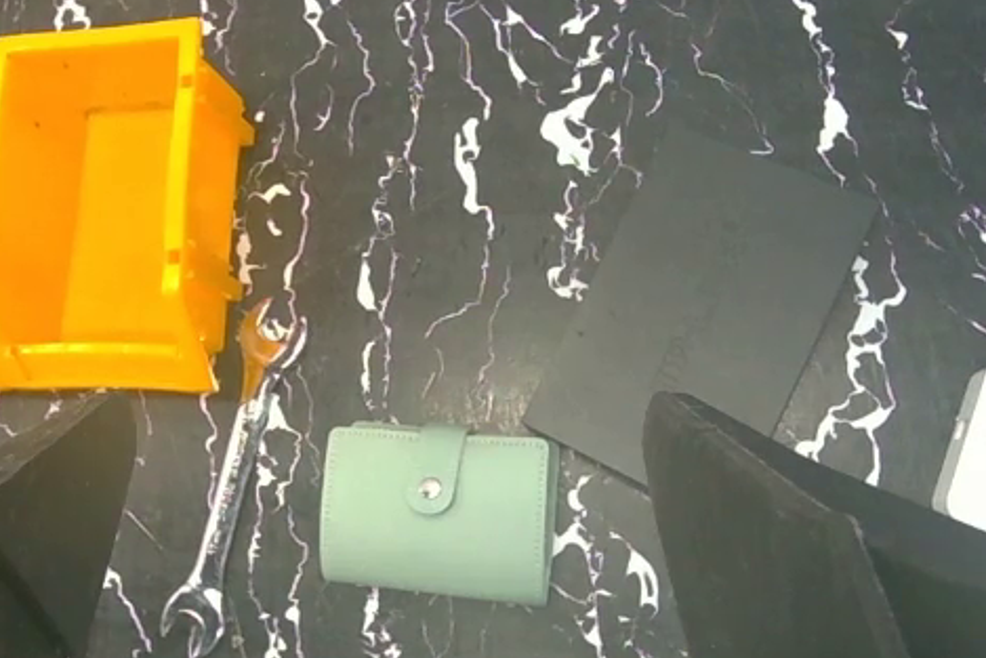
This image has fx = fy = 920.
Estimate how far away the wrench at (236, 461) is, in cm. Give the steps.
Physical size ≈ 16.1 cm
Edge pixels: (189, 632), (274, 326)
Size in pixels = √((274 − 189)² + (632 − 326)²) = 318 px
Distance = focal length × physical size ÷ size in pixels = 920 × 16.1 ÷ 318 = 46.6 cm
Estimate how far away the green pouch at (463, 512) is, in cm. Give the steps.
Physical size ≈ 10.7 cm
Edge pixels: (321, 495), (551, 523)
Size in pixels = √((551 − 321)² + (523 − 495)²) = 232 px
Distance = focal length × physical size ÷ size in pixels = 920 × 10.7 ÷ 232 = 42.4 cm
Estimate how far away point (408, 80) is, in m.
0.499
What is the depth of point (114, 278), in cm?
51.3
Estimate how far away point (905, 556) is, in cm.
7.7
